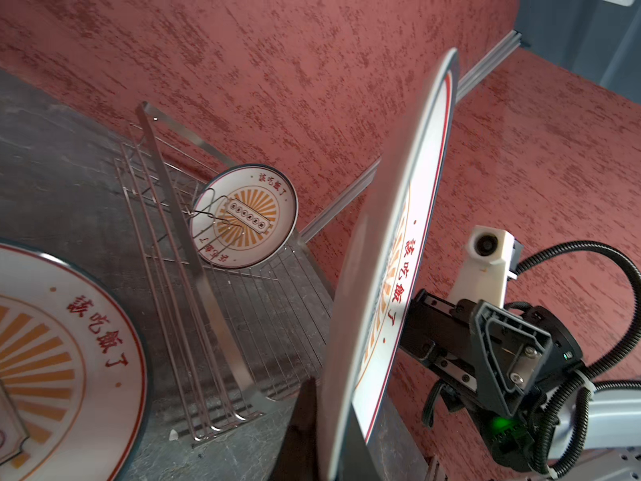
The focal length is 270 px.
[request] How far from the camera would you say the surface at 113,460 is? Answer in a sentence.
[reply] The camera sees the surface at 113,460 at a depth of 18.1cm.
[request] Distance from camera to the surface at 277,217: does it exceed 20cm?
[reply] yes
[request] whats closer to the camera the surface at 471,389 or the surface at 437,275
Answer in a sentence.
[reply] Weighing the surface at 471,389 against the surface at 437,275 for camera distance, the nearer is the surface at 471,389.
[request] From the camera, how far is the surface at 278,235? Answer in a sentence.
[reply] The camera is separated from the surface at 278,235 by 40.9cm.
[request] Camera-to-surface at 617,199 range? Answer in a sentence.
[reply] Looking through the camera, the surface at 617,199 is about 65.5cm away.
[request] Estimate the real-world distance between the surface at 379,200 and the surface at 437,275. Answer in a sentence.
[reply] A straight line from the surface at 379,200 to the surface at 437,275 would be 81.3cm long.
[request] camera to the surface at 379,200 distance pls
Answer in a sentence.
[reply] The z-distance from the camera to the surface at 379,200 is 7.1cm.
